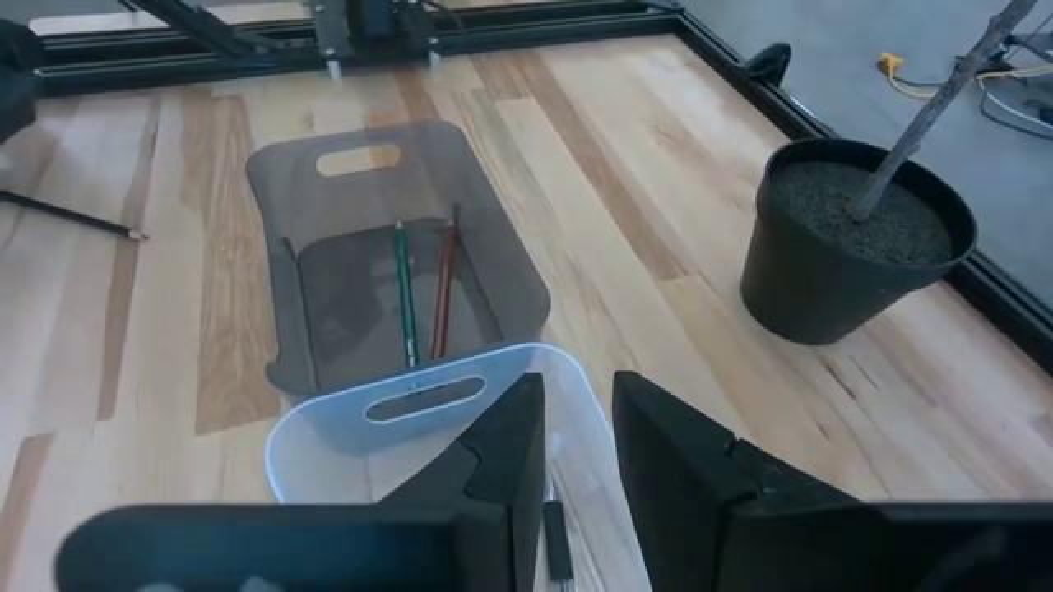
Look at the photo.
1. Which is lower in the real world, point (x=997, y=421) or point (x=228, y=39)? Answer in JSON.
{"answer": "point (x=997, y=421)"}
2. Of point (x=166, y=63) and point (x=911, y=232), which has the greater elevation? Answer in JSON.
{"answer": "point (x=911, y=232)"}
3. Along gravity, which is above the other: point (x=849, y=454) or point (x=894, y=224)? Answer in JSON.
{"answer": "point (x=894, y=224)"}
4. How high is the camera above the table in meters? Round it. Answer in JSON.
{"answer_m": 0.29}
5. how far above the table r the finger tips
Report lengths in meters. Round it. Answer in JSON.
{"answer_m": 0.20}
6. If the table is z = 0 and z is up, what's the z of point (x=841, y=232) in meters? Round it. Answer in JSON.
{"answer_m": 0.08}
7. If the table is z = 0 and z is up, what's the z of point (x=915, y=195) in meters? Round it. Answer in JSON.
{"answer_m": 0.09}
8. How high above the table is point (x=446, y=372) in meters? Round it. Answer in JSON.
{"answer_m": 0.08}
